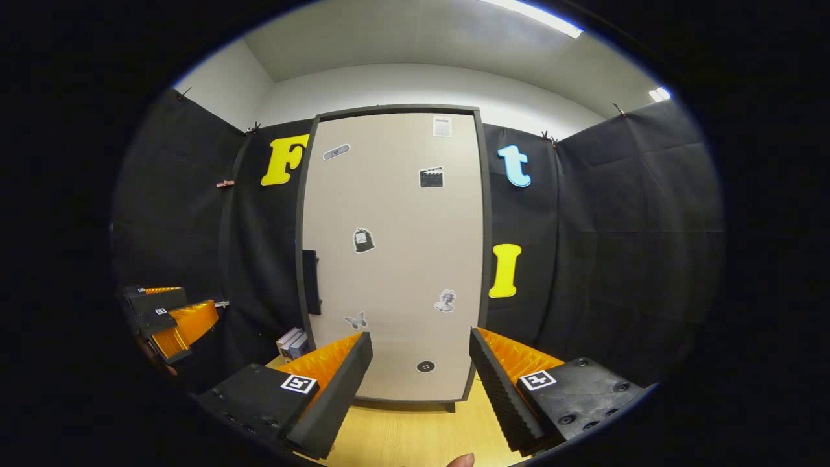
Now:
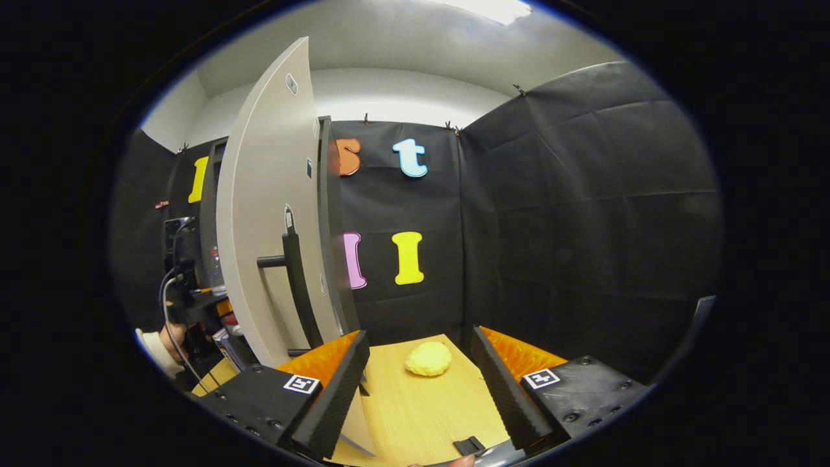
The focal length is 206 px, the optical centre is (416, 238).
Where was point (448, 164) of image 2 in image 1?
[547, 176]
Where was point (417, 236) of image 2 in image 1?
[517, 249]
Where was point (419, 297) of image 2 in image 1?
[505, 312]
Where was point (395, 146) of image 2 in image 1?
[500, 152]
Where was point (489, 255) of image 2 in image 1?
[582, 276]
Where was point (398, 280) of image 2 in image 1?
[491, 293]
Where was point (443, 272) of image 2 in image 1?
[533, 288]
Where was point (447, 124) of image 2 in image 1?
[544, 134]
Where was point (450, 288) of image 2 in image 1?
[536, 304]
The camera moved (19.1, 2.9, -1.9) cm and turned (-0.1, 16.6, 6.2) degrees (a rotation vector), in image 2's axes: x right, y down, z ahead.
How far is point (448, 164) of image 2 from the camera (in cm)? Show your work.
Match in image 1: (547, 176)
Lens distortion: too large to triangulate
Estimated depth ≈ 103.7 cm
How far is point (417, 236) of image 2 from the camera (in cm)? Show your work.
Match in image 1: (517, 249)
Lens distortion: too large to triangulate
Estimated depth ≈ 98.0 cm
